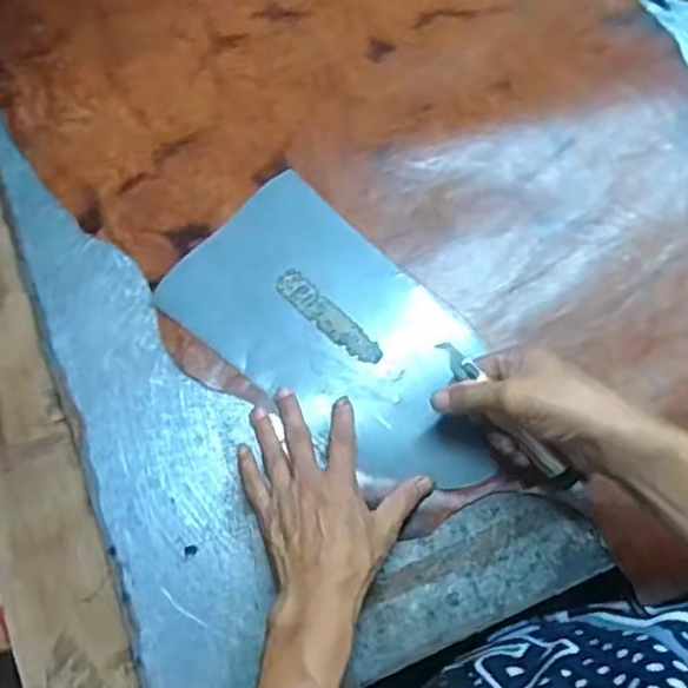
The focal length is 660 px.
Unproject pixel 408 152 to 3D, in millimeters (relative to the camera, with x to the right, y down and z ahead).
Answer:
(57, -171, 589)

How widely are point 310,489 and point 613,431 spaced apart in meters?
0.20

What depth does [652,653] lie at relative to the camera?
337 millimetres

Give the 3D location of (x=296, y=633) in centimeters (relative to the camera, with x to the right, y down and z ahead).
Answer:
(-2.9, 17.5, 40.0)

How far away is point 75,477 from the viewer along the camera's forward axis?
1.707 feet

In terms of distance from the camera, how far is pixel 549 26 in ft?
2.08

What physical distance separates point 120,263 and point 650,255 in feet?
1.50

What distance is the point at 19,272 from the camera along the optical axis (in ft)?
1.87

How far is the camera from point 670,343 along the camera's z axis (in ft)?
1.76

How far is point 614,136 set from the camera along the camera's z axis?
60.4 centimetres

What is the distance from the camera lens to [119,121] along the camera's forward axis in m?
0.61

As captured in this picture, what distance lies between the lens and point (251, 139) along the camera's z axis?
0.61m

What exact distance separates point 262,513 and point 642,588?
0.29 meters

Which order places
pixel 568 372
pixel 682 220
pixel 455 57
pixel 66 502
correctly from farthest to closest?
pixel 455 57 → pixel 682 220 → pixel 66 502 → pixel 568 372

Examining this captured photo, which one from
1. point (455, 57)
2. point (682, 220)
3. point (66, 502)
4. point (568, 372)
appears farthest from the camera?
point (455, 57)

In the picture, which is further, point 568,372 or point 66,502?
point 66,502

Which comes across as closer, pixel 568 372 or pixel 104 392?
pixel 568 372

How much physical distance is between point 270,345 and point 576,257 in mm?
273

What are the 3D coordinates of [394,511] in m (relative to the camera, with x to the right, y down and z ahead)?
(0.036, 0.121, 0.478)

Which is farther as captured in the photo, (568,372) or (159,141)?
(159,141)

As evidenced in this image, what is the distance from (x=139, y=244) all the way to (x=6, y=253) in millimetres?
116

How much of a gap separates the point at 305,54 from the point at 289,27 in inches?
1.43

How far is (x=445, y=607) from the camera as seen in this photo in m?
0.48
